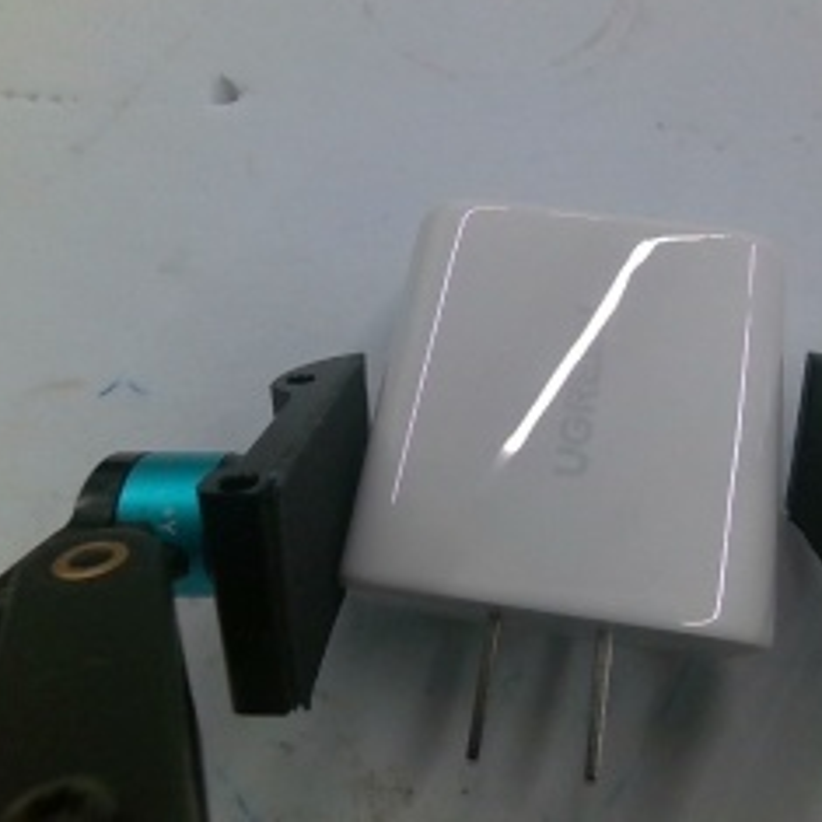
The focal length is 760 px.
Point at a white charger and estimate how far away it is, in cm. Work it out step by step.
Pixel: (571, 487)
Edge pixels: (366, 468), (779, 520)
Apparent span = √((779 − 366)² + (520 − 468)²) = 416 px
Real span ≈ 4.2 cm
Distance from the camera = focal length × real span ÷ apparent span = 760 × 4.2 ÷ 416 = 7.7 cm
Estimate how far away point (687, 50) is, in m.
0.141
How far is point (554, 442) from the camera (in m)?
0.077
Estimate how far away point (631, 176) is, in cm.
13.1
